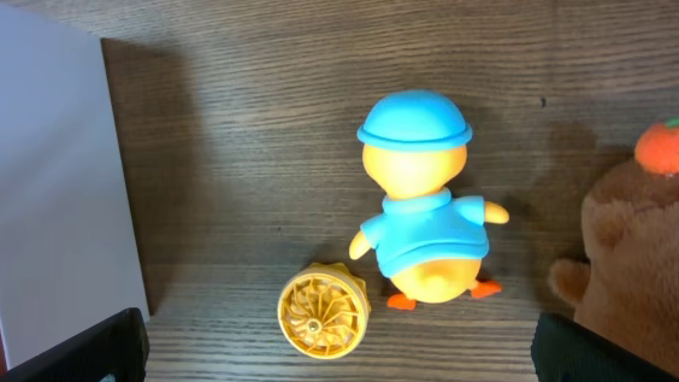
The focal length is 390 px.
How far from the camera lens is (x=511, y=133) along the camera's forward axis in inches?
8.15

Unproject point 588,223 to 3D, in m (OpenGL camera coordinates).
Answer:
(0.114, -0.015, -0.177)

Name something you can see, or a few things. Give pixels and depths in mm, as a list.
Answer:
- duck (425, 199): 184 mm
- ribbed yellow disc (320, 313): 214 mm
- table (263, 90): 233 mm
- plush toy (667, 259): 141 mm

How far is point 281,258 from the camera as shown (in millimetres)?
242

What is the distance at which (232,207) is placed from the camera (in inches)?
9.64

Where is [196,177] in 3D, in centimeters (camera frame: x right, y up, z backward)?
(-9.0, 0.8, -24.8)

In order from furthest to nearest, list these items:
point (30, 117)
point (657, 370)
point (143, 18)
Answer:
point (143, 18) → point (30, 117) → point (657, 370)

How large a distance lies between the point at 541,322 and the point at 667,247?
8.8 centimetres

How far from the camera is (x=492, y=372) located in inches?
8.77

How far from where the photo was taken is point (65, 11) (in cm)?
25.5

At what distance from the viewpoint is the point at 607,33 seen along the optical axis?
0.193 m

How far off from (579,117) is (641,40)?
0.150 feet

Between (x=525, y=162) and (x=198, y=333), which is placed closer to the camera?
(x=525, y=162)

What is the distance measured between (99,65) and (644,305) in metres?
0.312

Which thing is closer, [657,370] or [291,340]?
[657,370]

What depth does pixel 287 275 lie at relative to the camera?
0.795ft

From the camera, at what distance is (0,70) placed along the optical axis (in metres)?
0.185

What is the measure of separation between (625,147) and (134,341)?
228 mm
